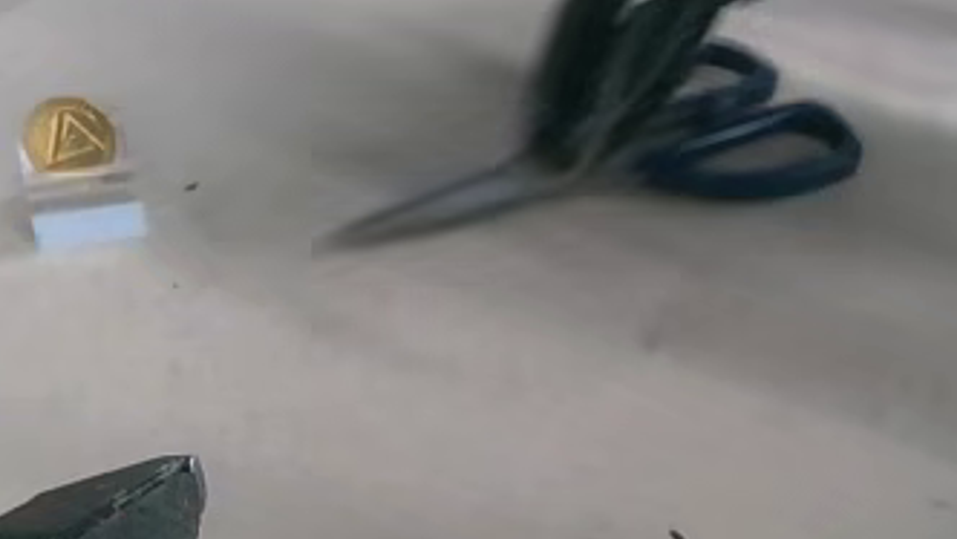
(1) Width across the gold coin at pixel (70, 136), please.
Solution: Around 0.9 inches, I'd say.
